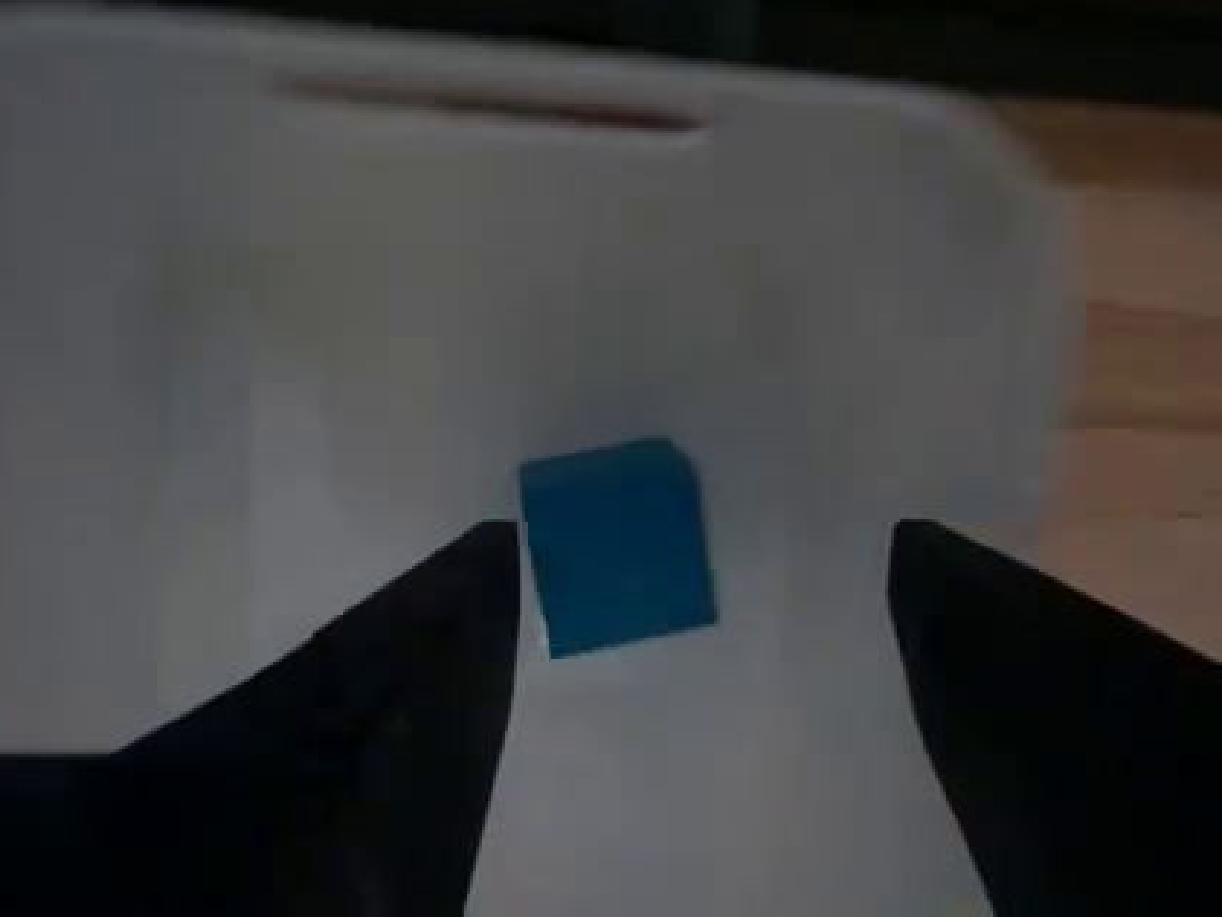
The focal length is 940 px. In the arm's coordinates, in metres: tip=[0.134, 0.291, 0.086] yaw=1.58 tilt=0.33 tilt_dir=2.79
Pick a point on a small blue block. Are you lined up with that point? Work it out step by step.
Small blue block: pixel (611, 497)
Where the gripper would land: (646, 495)
Offset right in the picture: about -0.006 m
Offset up in the picture: about 0.000 m
Picture right, in the arm's axes = (cos(yaw), sin(yaw)) = (cos(1.58), sin(1.58)) = (-0.009, 1.000)
Picture up, in the arm's axes = (-sin(yaw), cos(yaw)) = (-1.000, -0.009)
Move = offset right * picture right + offset up * picture up = -0.006 * (-0.009, 1.000) + 0.000 * (-1.000, -0.009) = (0.000, -0.006) m
Target = tip + move = (0.134, 0.291) + (0.000, -0.006) = (0.134, 0.285) m
Distance to move = sqrt(0.000^2 + (-0.006)^2) = 0.006 m
Lined up (within 0.02 m)? 0.006 < 0.02, so yes
